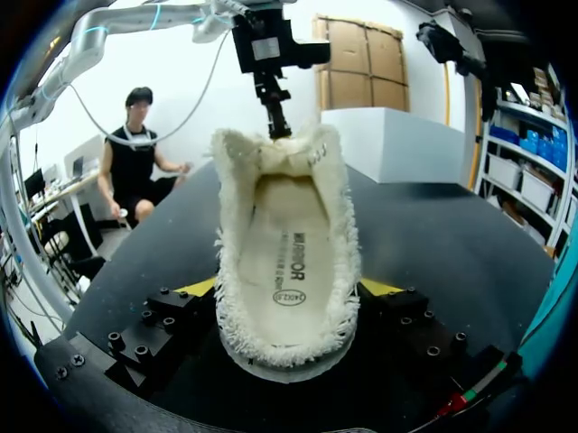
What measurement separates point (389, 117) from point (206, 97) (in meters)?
1.451

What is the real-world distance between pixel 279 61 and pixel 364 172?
0.287 m

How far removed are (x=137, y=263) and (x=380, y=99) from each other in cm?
166.6

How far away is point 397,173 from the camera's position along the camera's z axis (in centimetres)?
32.9

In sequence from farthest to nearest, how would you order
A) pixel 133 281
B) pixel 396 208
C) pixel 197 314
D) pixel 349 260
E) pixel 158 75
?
pixel 158 75
pixel 396 208
pixel 133 281
pixel 349 260
pixel 197 314

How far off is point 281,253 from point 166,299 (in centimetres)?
7.8

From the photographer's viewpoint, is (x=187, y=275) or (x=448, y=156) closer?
(x=187, y=275)

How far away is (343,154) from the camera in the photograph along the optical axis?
47.0 centimetres

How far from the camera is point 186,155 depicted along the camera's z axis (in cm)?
141.6

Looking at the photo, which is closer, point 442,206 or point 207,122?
point 442,206

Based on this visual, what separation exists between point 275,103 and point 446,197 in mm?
344

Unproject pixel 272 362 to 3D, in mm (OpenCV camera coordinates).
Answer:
(-7, 60, 61)

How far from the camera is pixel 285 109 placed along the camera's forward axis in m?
1.308

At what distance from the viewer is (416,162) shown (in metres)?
0.324

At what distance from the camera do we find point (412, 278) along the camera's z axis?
0.126 meters

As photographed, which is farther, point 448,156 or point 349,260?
point 448,156

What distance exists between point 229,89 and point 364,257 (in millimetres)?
1533

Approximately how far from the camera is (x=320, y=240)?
135 mm

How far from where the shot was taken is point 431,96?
3.685ft

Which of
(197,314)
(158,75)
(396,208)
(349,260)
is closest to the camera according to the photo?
(197,314)

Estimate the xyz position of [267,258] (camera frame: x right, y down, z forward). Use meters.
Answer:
(-0.014, 0.029, 0.122)

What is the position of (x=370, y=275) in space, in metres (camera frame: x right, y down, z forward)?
(0.064, 0.049, 0.136)

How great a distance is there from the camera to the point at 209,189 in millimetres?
321
